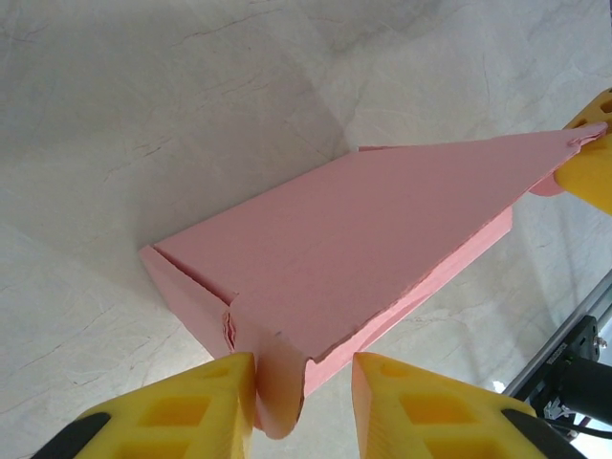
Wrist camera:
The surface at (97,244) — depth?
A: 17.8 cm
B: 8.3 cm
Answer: A
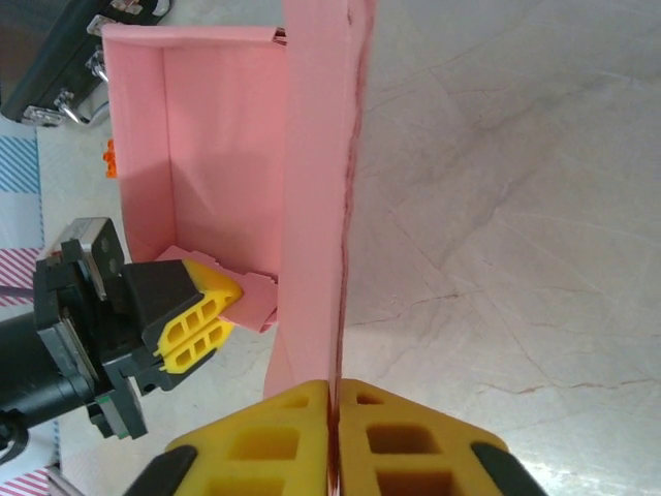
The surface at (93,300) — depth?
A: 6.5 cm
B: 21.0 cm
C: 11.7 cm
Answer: B
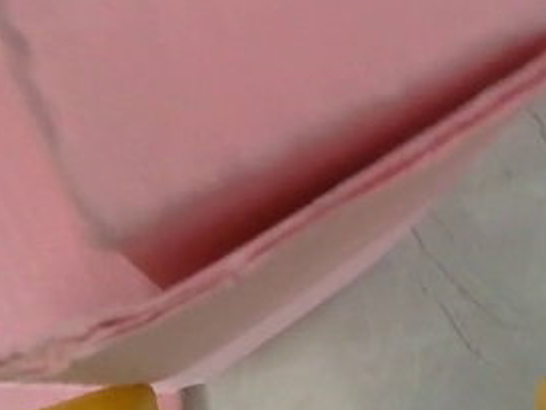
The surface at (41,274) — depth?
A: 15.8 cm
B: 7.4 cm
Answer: A
